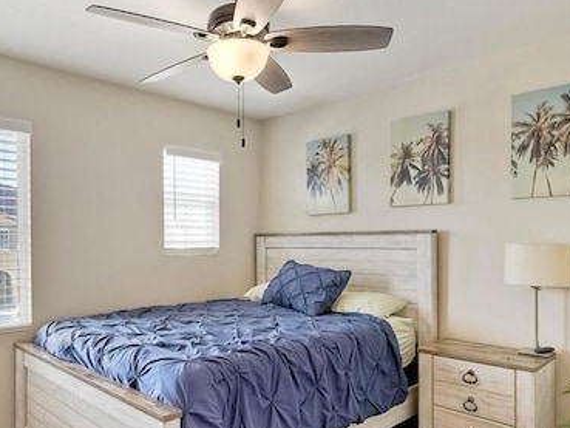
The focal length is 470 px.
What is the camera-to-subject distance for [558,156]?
2.98 meters

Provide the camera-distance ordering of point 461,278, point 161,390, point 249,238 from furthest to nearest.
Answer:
1. point 249,238
2. point 461,278
3. point 161,390

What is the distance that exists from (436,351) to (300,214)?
1732 millimetres

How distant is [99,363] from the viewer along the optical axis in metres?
2.17

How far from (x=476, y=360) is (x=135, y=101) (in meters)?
2.89

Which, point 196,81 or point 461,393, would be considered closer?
point 461,393

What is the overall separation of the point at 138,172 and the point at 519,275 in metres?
2.60

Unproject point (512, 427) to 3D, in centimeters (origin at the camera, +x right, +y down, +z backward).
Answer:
(120, 115, -264)

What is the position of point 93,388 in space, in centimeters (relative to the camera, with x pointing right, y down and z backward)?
(-89, 81, -202)

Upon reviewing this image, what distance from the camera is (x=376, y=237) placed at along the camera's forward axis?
12.1 ft

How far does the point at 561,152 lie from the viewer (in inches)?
117

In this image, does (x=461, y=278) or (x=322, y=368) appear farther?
(x=461, y=278)

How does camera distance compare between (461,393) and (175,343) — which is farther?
(461,393)

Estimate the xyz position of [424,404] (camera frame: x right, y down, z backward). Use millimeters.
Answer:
(847, 1185, -2981)

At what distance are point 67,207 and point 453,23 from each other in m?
2.58

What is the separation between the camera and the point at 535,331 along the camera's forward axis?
2955 millimetres

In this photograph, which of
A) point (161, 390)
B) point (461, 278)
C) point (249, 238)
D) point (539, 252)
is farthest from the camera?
point (249, 238)

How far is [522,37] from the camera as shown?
301 cm

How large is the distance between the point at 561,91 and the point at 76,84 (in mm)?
3019

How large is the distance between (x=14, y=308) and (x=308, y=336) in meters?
1.86

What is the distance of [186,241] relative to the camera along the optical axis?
152 inches

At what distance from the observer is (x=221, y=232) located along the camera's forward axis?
4.17 m

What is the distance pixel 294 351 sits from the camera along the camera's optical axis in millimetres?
2329
